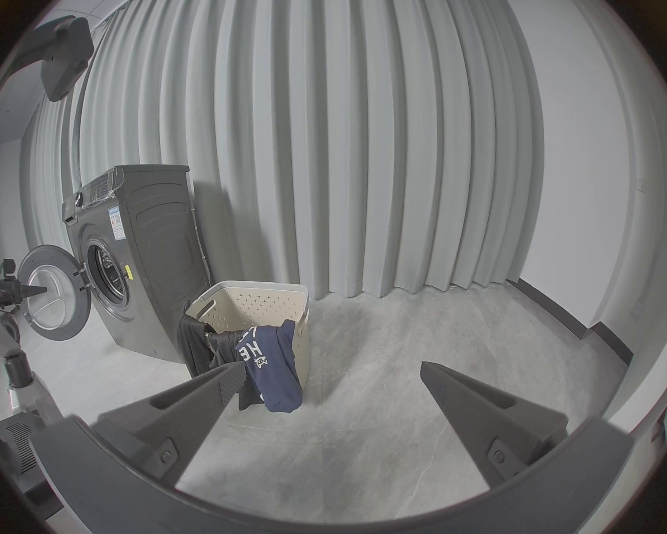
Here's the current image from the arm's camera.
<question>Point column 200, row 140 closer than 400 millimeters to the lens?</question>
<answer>No</answer>
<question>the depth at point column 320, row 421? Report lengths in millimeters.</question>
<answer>Around 518 millimeters</answer>
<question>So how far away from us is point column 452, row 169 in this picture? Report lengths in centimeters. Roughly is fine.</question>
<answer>Around 87 centimeters</answer>
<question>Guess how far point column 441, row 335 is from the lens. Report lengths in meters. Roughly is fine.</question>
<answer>Around 0.87 meters</answer>
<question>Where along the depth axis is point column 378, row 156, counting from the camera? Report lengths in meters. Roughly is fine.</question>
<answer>Around 0.88 meters</answer>
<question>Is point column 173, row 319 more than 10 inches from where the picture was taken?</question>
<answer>Yes</answer>
